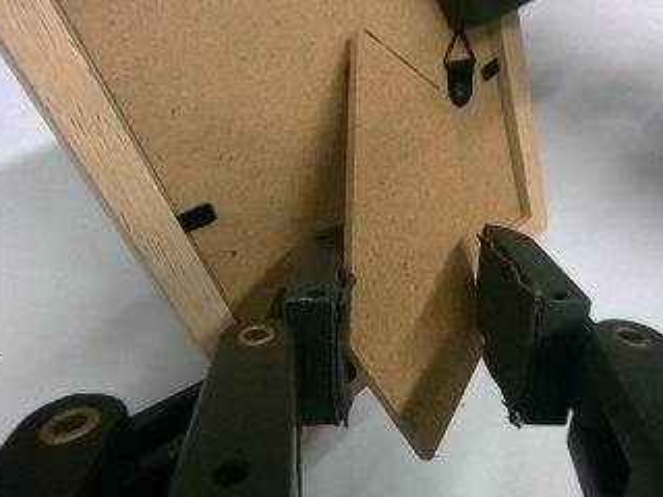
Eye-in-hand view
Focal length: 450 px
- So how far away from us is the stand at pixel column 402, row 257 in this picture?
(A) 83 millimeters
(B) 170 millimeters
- A
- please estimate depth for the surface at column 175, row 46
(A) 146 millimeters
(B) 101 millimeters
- B
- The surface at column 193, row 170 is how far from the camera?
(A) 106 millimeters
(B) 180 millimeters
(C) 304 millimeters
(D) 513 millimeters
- A
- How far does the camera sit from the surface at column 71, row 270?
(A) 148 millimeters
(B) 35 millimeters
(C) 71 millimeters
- A
